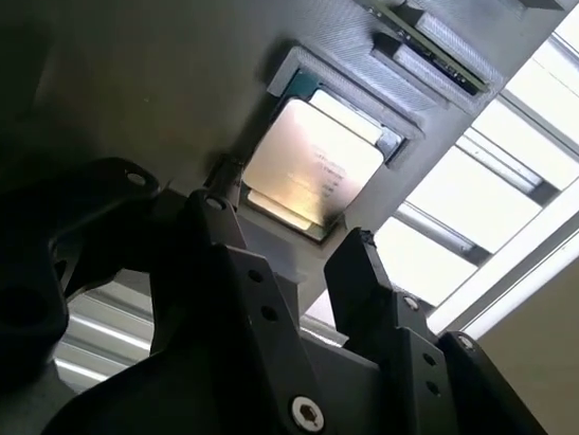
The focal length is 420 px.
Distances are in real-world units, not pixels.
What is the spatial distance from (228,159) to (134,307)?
105 mm

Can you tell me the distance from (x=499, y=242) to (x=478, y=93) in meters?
0.094

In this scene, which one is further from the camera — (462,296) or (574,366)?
(574,366)

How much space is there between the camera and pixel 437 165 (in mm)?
179

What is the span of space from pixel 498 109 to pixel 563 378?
0.189m

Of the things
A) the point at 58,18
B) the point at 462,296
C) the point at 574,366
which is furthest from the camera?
the point at 574,366

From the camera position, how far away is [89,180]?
0.095 m

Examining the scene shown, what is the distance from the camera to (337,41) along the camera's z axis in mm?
146

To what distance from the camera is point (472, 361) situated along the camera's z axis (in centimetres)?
10.3

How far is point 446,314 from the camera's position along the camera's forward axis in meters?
0.223

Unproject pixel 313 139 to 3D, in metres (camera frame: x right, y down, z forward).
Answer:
(0.008, -0.027, 0.148)

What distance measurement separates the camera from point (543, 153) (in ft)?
0.587

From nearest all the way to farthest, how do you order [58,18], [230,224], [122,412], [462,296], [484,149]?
[122,412], [230,224], [58,18], [484,149], [462,296]

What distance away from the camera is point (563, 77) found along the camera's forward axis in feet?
0.535

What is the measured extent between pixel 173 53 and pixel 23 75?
5.4 centimetres

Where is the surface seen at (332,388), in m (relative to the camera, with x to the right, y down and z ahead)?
(0.008, 0.032, 0.077)

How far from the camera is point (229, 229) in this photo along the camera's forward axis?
0.103 meters

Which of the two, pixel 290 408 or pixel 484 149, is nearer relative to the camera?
pixel 290 408

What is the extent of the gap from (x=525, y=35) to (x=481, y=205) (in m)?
0.072

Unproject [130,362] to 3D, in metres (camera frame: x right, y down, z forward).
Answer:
(-0.090, 0.083, 0.232)

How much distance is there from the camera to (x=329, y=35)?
0.476ft

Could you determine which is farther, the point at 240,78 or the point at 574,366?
the point at 574,366

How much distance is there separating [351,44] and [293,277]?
103mm
